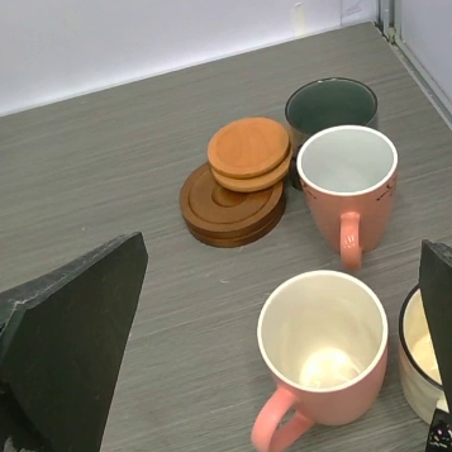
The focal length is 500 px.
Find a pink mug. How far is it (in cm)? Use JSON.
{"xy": [324, 322], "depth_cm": 36.1}
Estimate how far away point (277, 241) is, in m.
0.490
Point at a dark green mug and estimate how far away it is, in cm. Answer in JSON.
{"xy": [327, 103], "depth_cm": 50.9}
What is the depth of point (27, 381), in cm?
8.4
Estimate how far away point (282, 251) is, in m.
0.481
